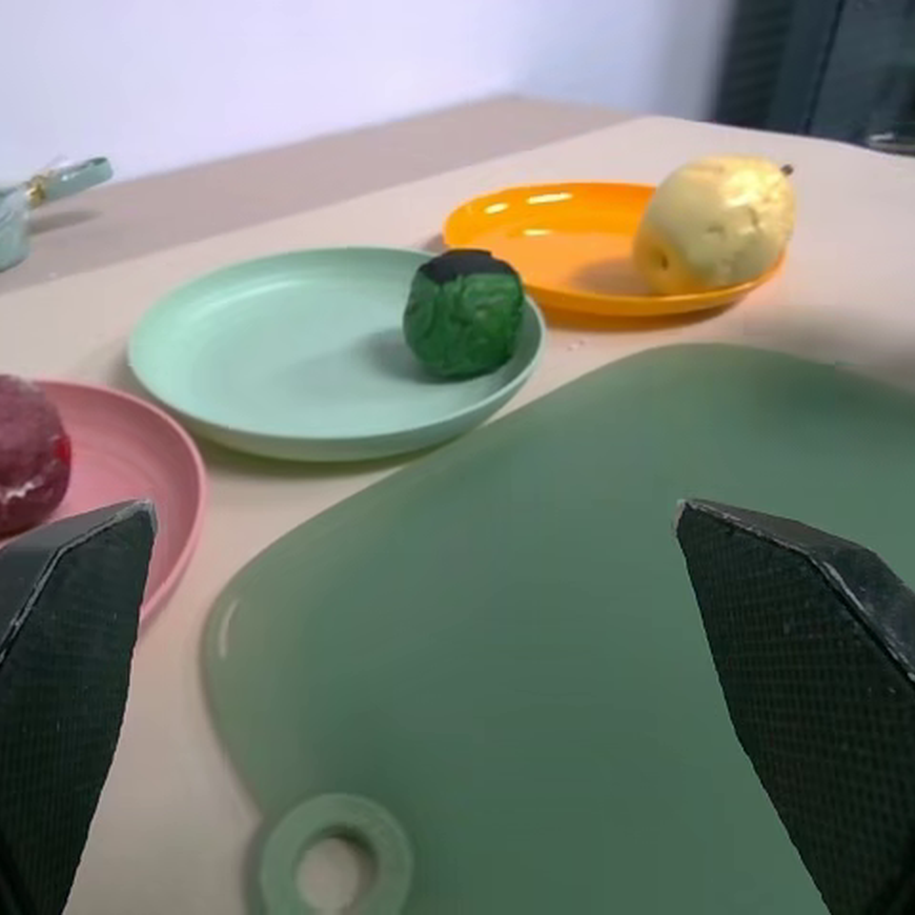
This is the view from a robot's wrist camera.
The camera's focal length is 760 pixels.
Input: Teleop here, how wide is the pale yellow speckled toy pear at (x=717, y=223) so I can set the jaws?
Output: About 7.9 cm.
